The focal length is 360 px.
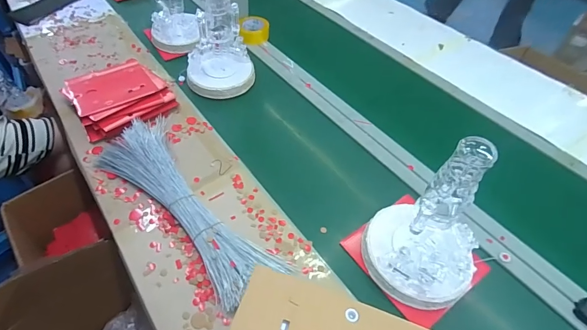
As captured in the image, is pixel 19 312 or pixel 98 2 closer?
pixel 19 312

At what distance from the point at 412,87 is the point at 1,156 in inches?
54.72

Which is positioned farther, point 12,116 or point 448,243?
point 12,116

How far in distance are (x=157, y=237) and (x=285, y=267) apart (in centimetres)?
28.7

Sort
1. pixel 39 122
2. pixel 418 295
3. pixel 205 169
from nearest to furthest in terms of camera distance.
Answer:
pixel 418 295 → pixel 205 169 → pixel 39 122

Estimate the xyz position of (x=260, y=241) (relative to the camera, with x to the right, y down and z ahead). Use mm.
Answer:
(-74, 165, 779)

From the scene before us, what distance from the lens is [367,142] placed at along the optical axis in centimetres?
103.9

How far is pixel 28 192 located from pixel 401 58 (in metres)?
1.36

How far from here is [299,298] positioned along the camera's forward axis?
1.228ft

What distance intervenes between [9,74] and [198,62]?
148.9cm

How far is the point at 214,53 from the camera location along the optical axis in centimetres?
106.7

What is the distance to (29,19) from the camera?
1234 millimetres

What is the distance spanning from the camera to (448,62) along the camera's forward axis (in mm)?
1326

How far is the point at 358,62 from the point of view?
1324 millimetres

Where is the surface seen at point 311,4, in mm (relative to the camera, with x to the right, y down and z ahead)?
(73, -670, 1452)

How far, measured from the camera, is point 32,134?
1.12m

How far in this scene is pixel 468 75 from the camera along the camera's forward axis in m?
1.31

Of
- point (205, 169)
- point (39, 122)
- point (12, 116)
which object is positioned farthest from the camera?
point (12, 116)

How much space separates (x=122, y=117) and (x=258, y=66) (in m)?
0.46

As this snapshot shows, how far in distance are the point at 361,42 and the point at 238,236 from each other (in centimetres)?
89.2

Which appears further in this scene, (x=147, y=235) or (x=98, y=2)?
(x=98, y=2)

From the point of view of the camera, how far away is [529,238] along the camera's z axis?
126.3cm

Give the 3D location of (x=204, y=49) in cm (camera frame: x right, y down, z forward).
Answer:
(-27.5, -35.7, 105.6)
